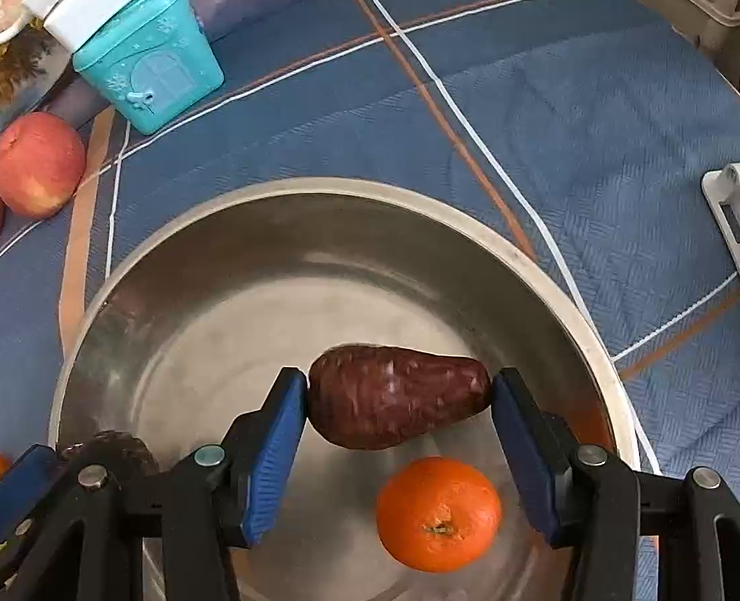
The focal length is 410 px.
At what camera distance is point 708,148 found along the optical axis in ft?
0.47

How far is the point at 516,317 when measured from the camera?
0.12 meters

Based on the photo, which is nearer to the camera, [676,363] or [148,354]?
[676,363]

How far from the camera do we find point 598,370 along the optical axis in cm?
10.4

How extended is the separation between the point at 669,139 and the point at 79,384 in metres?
0.30

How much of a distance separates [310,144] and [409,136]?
4.8 centimetres

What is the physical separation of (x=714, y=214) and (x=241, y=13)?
0.32 m

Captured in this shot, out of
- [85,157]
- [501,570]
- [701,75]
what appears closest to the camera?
[501,570]

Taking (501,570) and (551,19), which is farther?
(551,19)

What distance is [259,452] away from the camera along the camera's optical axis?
8.0 centimetres

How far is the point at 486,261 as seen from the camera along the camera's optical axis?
12.5cm

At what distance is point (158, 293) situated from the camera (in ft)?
0.53

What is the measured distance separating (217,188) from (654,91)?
0.24m

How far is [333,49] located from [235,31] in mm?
102

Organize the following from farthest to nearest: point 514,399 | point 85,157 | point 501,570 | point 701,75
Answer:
point 85,157 → point 701,75 → point 501,570 → point 514,399

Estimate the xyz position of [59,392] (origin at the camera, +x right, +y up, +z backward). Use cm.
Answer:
(-14.2, -4.5, -14.5)

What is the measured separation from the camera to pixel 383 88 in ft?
0.63

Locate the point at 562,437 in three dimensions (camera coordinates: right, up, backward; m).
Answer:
(0.042, -0.031, -0.081)

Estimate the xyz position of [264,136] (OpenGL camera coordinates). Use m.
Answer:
(-0.056, 0.084, -0.197)

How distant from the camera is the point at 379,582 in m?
0.13

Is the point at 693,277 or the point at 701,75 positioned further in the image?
the point at 701,75

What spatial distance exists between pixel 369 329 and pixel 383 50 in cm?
16.1

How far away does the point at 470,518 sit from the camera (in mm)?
102
